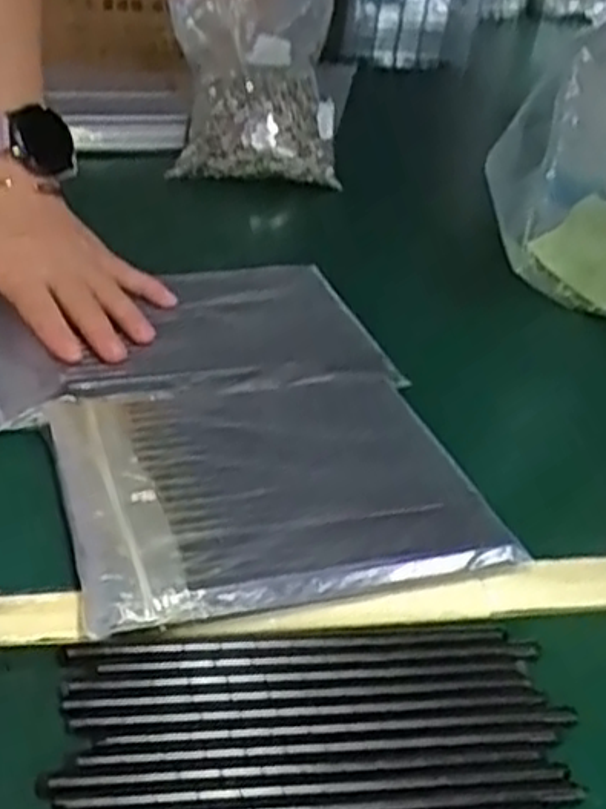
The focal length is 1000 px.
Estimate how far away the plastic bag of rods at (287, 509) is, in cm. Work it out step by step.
Opposite edges: (82, 624), (524, 551)
True span: about 20.6 cm
Span in the image = sqrt((524 - 82)^2 + (624 - 551)^2) = 448 px
Distance = focal length * true span / span in the image = 1000 * 20.6 / 448 = 46.0 cm
